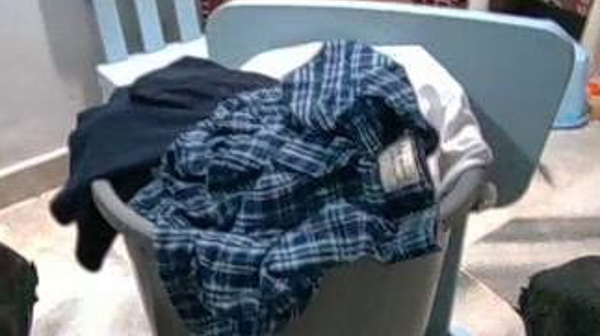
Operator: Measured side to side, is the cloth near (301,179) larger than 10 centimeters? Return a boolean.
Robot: True
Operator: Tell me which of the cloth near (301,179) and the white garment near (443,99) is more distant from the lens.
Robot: The white garment sits farther back.
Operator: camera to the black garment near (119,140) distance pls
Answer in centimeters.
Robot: 63.5 centimeters.
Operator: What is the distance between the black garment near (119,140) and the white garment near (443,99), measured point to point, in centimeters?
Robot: ~27.9 centimeters
